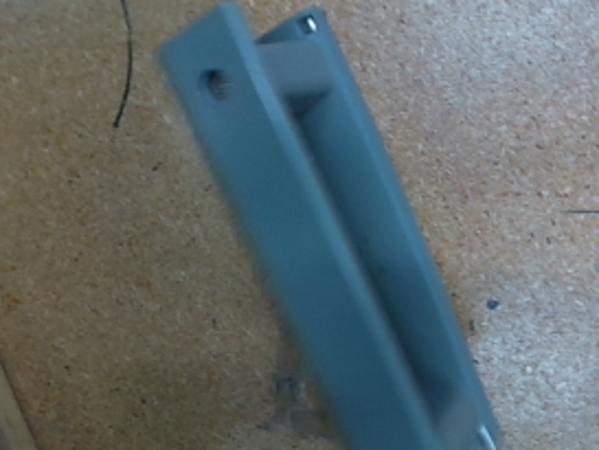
- Which has the larger depth value, the point at (x=34, y=257) or the point at (x=470, y=29)?
A: the point at (x=34, y=257)
B: the point at (x=470, y=29)
- A: the point at (x=34, y=257)
- Roughly how far is the point at (x=69, y=293) from the point at (x=564, y=91) in the actual scene?
A: 19.8 centimetres
B: 9.6 centimetres
C: 40.5 centimetres
D: 82.9 centimetres
- A: 19.8 centimetres
- How far is the point at (x=62, y=75) from me, looking through this camera?
A: 54.7 centimetres
B: 25.7 centimetres
- B: 25.7 centimetres
- Which is closer: the point at (x=564, y=91), the point at (x=69, y=293)?
A: the point at (x=564, y=91)
B: the point at (x=69, y=293)
- A: the point at (x=564, y=91)
